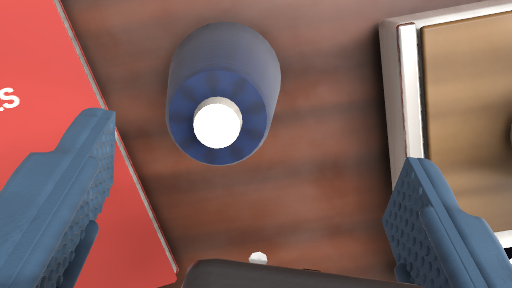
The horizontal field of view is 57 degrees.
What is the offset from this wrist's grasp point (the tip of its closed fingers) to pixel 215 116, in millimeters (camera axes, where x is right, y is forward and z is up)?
(-16, 22, 19)

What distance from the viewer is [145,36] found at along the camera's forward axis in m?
0.279

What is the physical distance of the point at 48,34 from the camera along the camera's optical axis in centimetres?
26.5

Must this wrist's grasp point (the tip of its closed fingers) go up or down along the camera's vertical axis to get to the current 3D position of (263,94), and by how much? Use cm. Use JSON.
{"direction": "up", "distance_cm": 2.8}

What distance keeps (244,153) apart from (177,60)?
6.5 cm

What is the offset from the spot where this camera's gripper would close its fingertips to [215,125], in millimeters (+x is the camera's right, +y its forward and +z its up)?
(-16, 23, 16)

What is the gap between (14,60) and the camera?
0.270m

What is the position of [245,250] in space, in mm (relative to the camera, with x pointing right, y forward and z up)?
(-7, 328, -75)

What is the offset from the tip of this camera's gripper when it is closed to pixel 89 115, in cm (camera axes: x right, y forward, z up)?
(-5.0, -1.8, 1.7)

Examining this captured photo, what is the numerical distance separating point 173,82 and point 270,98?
42 mm

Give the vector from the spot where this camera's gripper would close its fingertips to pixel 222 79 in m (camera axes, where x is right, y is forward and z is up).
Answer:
(-0.014, 0.027, 0.034)

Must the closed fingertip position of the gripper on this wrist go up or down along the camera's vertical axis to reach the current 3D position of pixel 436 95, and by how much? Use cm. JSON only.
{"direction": "up", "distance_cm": 3.4}

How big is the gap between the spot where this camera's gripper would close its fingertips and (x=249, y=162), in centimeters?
14.9

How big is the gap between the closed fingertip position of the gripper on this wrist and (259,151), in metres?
0.146

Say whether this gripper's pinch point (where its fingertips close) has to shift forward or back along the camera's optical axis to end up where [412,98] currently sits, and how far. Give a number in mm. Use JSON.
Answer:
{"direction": "forward", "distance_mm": 90}

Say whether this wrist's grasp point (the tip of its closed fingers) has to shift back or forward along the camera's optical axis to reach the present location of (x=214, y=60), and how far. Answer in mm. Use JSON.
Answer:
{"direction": "forward", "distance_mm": 34}

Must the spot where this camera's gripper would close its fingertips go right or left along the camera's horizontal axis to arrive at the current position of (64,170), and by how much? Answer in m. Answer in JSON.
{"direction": "left", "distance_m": 0.048}

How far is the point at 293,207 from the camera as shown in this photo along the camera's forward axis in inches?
12.52

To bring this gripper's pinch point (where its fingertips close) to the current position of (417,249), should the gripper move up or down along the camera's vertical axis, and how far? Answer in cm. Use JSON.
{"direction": "down", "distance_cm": 2.2}

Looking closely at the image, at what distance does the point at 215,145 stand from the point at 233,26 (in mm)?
93
